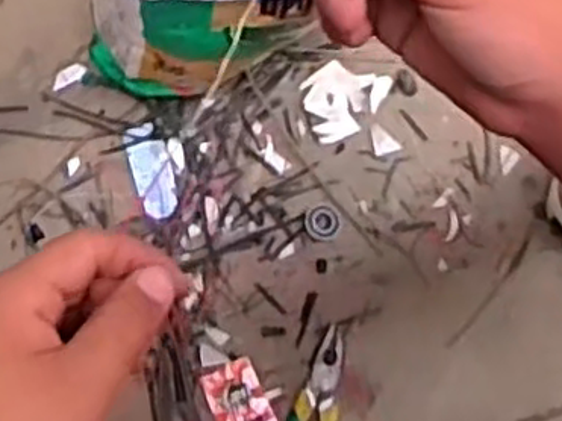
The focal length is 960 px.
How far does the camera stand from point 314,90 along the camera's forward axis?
94.8 centimetres

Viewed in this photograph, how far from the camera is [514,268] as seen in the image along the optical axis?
3.092 ft

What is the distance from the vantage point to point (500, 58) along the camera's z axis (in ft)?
1.163

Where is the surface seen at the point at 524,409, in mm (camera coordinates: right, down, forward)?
(220, 179, 928)

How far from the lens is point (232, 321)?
0.922 metres

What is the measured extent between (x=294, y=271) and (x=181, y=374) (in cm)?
14.3

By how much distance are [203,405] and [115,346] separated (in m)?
0.567

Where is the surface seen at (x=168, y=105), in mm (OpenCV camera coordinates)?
(-110, -104, 939)

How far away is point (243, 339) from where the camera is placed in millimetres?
921

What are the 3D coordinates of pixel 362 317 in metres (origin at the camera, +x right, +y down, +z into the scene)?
(0.075, 0.098, 0.929)

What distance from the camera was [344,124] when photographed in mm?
953

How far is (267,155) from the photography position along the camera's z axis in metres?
0.942

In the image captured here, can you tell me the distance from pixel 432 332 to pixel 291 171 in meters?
0.199

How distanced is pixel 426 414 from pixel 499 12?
0.636 m

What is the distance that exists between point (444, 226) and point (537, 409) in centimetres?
18.2

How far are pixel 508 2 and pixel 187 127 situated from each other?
2.033 feet

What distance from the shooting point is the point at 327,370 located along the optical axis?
90.5cm

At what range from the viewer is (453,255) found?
0.945 metres
